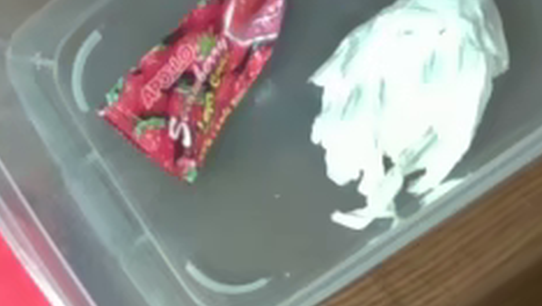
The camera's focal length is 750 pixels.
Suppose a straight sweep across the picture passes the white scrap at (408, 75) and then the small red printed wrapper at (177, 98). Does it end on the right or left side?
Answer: left
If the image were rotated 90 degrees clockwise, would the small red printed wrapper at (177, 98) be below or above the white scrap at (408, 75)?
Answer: above
